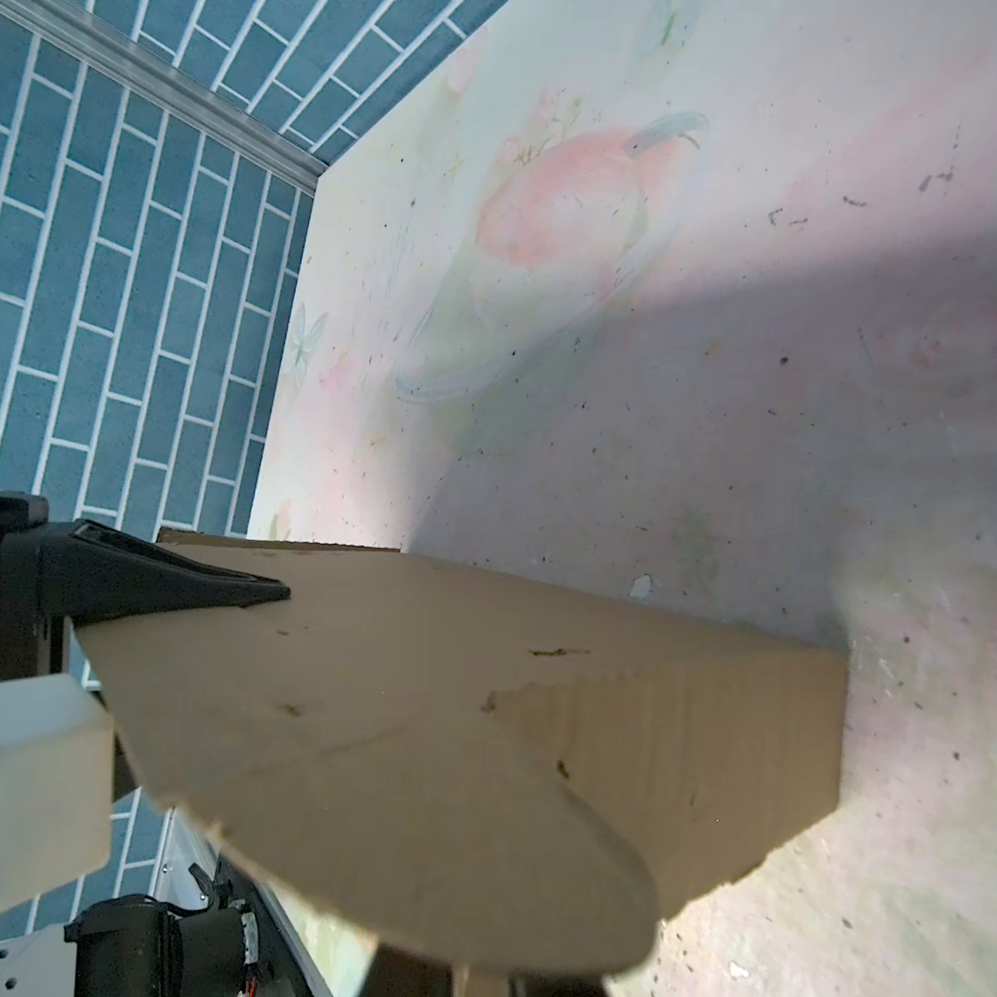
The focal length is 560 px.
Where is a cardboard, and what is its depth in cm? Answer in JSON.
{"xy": [617, 745], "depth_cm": 12.1}
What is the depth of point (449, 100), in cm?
48.8
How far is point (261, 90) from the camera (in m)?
0.65
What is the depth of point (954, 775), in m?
0.17
